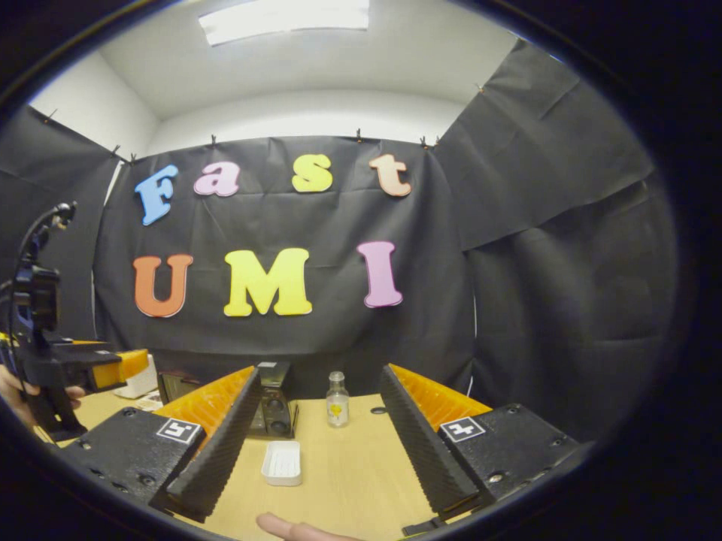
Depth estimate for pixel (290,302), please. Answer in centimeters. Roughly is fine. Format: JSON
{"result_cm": 91}
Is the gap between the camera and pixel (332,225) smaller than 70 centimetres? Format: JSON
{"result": false}
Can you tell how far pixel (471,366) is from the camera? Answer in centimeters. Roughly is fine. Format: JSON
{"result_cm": 98}
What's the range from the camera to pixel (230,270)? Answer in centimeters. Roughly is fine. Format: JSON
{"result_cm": 87}
